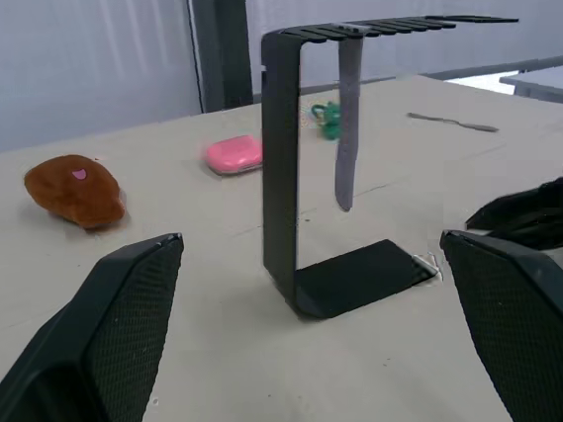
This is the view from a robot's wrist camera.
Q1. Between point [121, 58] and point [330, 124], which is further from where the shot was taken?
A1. Point [121, 58] is further.

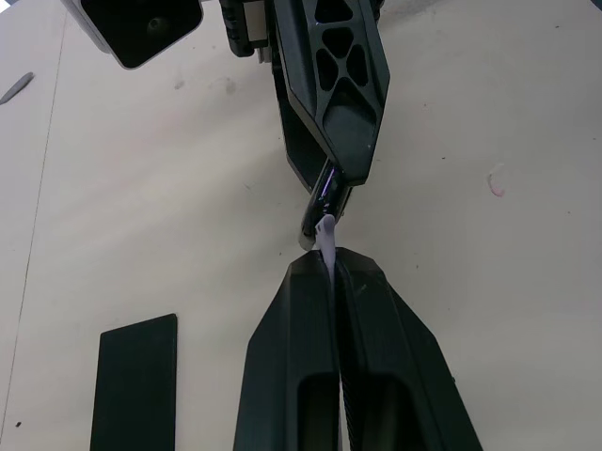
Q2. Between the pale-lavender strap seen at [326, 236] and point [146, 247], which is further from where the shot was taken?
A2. Point [146, 247] is further.

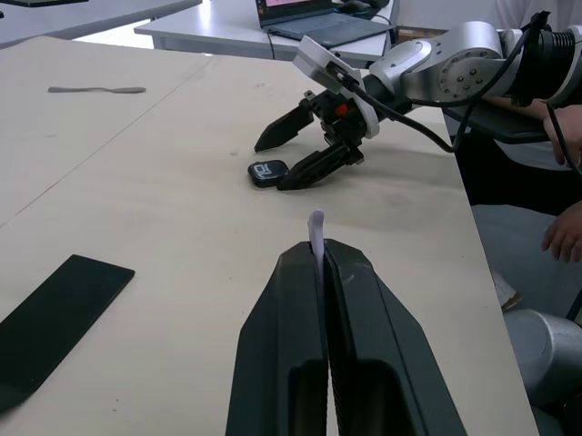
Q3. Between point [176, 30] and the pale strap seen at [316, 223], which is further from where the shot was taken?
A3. Point [176, 30] is further.

